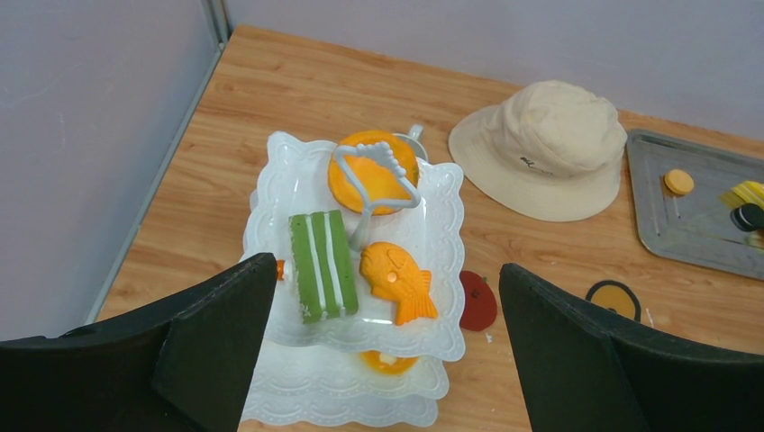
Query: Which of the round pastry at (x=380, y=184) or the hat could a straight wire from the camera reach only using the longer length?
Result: The hat.
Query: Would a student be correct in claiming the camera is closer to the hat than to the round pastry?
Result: No.
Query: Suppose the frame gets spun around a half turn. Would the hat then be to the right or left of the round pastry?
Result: Left.
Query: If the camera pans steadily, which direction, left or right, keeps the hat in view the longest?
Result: Right.
